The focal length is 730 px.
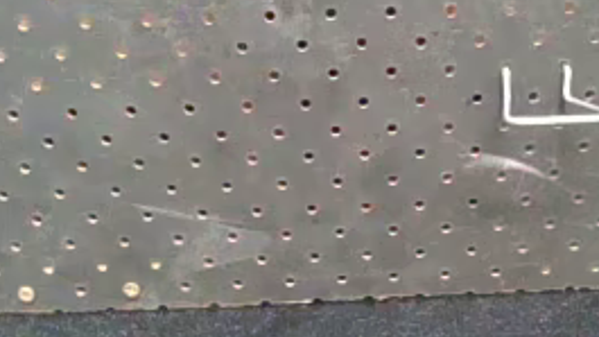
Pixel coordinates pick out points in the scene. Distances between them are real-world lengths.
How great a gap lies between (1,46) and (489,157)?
0.221 meters

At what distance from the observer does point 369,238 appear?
1.168ft

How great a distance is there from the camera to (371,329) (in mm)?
350

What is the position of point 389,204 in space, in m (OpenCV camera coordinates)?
(0.044, 0.018, 0.349)

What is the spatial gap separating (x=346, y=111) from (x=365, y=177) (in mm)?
33

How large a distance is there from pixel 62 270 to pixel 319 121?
0.148 metres

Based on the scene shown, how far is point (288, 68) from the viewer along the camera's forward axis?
1.072ft

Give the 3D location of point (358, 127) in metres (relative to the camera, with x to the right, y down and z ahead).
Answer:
(0.028, -0.018, 0.336)

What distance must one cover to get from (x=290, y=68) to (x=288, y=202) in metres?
0.064

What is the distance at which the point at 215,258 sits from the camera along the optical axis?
0.363 m

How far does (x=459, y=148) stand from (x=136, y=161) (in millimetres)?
149

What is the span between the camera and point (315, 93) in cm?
33.0

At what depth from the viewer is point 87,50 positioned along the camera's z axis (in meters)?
0.328

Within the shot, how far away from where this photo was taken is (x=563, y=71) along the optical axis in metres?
0.322

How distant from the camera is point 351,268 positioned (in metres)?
0.362

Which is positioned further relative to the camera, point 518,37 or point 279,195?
point 279,195

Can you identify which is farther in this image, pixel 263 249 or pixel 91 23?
pixel 263 249

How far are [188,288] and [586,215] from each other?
0.200 metres

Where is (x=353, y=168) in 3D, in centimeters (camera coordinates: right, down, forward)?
(2.6, 0.0, 34.3)

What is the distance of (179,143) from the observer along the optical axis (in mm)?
341

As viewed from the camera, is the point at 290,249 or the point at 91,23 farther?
the point at 290,249
